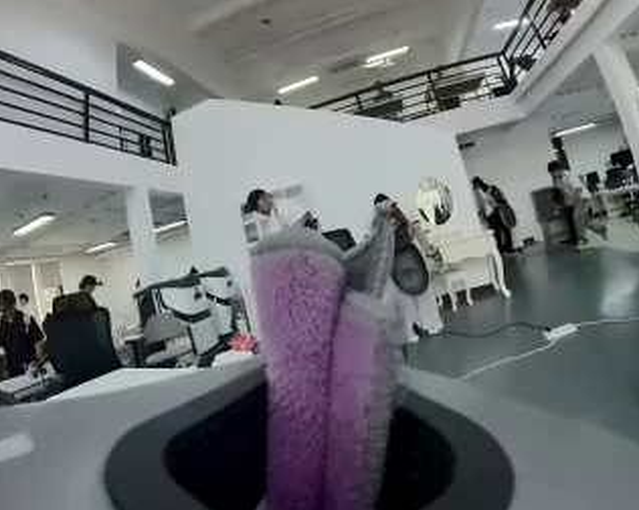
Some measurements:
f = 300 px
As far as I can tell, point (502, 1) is 4.6 meters from the camera.
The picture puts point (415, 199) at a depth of 3.6 meters.
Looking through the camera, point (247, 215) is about 4.1 meters away.
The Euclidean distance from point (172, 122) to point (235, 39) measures 3.0 meters.
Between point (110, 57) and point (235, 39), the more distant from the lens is point (235, 39).
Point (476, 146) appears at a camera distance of 5.5 meters.
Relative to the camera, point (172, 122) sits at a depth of 4.4 meters.
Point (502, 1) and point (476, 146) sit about 3.4 meters from each other.
